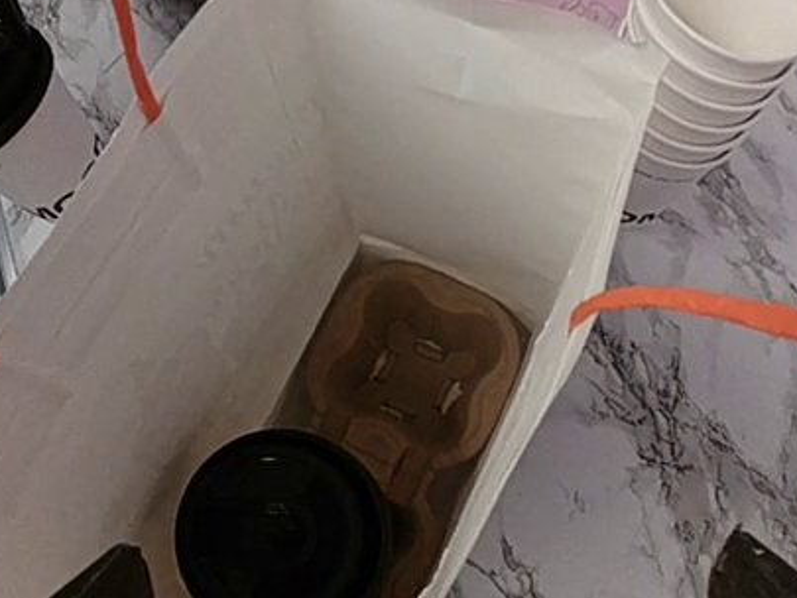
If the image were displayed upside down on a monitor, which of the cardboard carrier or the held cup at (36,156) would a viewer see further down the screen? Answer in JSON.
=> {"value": "the held cup"}
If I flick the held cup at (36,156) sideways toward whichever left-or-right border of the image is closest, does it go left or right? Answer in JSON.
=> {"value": "left"}
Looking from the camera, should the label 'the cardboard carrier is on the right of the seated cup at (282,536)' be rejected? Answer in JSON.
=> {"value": "no"}
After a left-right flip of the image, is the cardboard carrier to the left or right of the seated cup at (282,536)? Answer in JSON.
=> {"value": "left"}
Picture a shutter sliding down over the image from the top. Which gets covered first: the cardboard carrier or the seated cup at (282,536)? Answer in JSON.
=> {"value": "the cardboard carrier"}
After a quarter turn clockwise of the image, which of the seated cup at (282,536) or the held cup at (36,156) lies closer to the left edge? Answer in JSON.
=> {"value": "the seated cup"}
